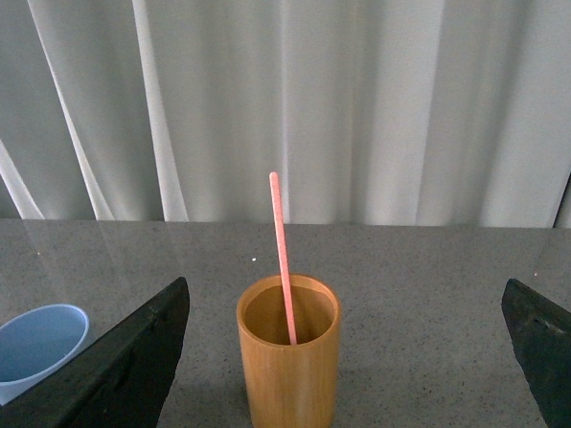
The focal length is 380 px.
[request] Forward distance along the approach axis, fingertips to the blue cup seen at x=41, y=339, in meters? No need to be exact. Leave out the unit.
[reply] 0.16
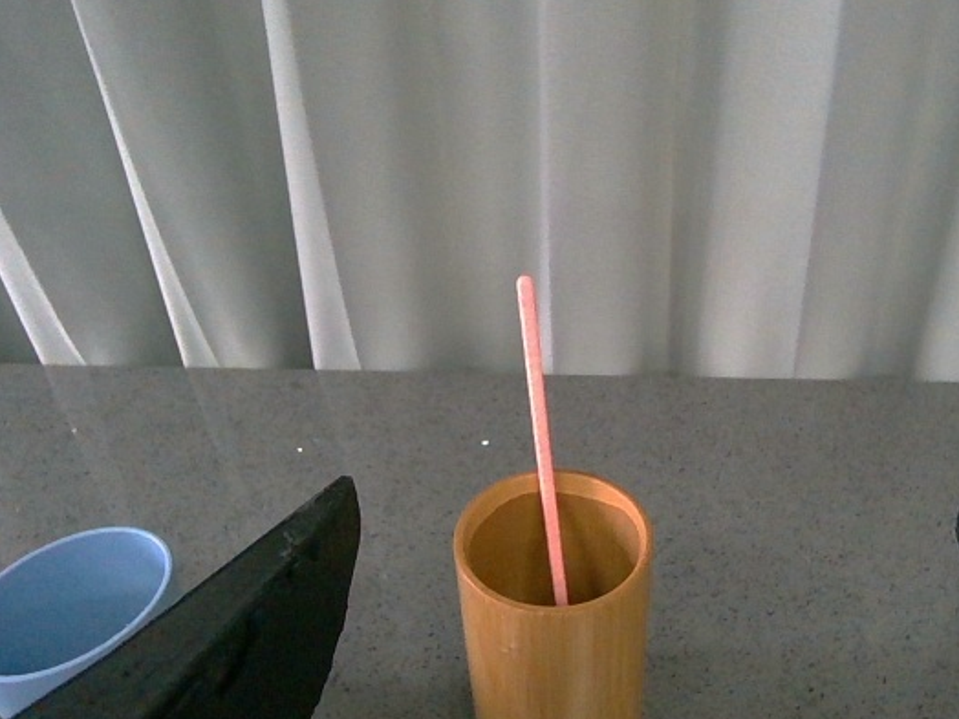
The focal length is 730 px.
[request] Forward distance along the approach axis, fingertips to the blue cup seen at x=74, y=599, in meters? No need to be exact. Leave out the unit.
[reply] 0.16
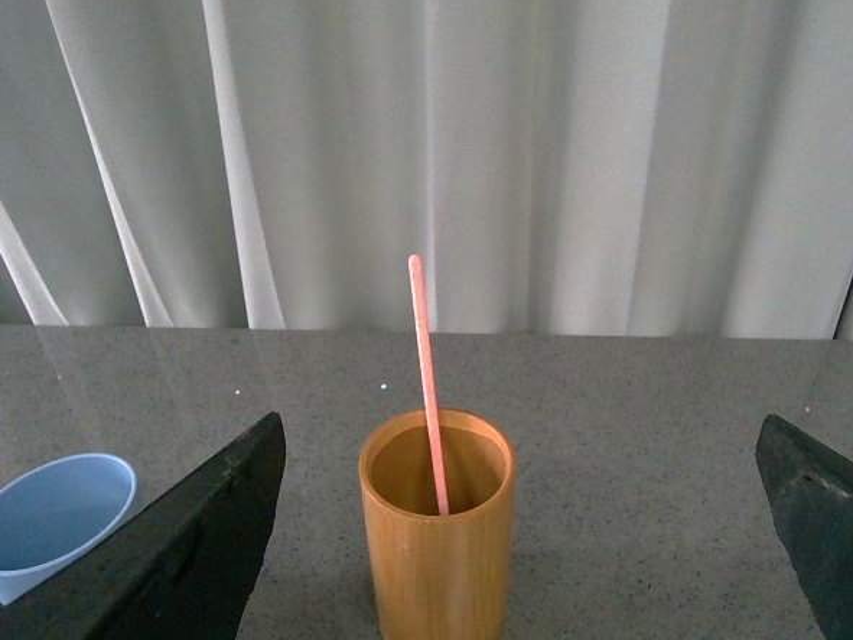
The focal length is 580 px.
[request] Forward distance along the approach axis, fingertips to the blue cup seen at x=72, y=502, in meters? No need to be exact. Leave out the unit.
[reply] 0.16
